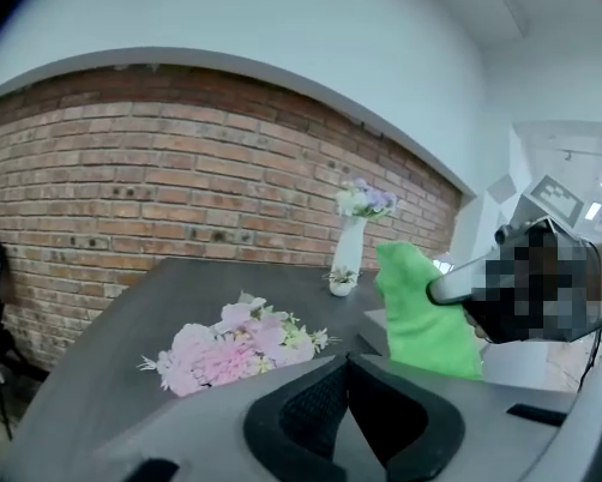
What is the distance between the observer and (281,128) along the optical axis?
2.156 feet

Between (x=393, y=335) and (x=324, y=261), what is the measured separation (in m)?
0.663

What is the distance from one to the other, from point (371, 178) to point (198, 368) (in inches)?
35.17

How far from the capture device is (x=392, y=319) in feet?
0.469

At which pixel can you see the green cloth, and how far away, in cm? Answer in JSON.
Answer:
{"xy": [420, 317], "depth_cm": 12.9}

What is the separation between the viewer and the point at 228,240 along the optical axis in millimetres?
667

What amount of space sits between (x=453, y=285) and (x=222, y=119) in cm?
78.7

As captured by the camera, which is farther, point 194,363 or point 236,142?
point 236,142

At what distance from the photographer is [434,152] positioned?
73.6cm

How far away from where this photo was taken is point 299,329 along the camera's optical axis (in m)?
0.311

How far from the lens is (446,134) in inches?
29.41

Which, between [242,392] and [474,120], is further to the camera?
[474,120]

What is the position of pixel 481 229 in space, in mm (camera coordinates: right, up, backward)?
(1297, 132, -934)

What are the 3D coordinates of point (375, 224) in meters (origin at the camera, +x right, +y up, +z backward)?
(0.369, 0.088, -0.855)

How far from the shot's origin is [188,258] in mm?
628

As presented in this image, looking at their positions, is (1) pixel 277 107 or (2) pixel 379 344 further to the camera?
(1) pixel 277 107

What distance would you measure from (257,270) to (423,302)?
54.9cm

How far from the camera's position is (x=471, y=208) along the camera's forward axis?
0.982 metres

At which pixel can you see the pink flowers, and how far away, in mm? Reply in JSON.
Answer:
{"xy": [233, 348], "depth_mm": 162}
